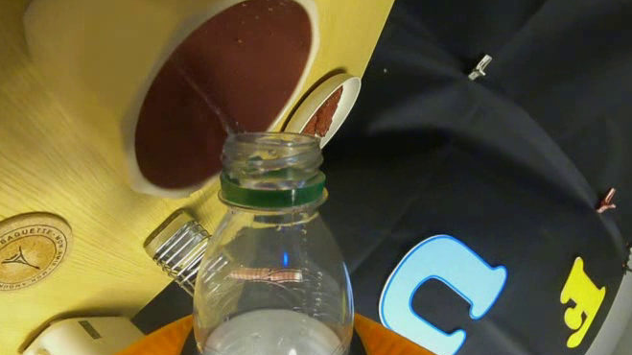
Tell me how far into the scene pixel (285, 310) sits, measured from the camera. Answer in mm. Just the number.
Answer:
87
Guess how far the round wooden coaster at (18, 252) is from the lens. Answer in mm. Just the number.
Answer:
143
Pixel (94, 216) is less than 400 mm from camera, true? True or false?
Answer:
True.
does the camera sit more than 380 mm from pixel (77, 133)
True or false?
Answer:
False.
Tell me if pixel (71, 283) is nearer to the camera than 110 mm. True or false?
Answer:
False.
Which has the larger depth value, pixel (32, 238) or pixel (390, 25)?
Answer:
pixel (390, 25)
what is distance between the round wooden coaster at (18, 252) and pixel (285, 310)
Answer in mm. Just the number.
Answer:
211
